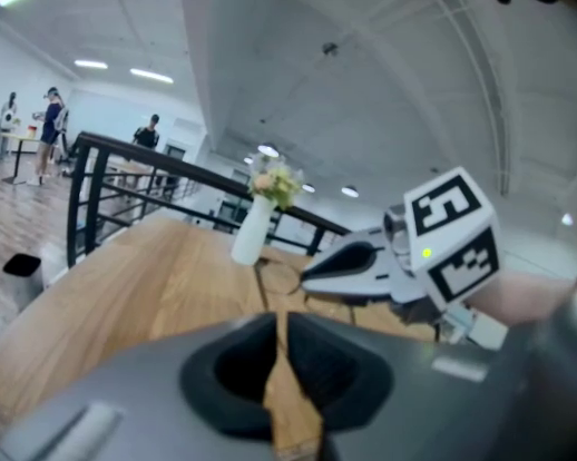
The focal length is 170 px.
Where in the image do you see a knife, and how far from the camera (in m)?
There isn't a knife in this view.
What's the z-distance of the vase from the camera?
~0.54 meters
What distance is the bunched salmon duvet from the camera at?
The camera can't see the bunched salmon duvet from here.
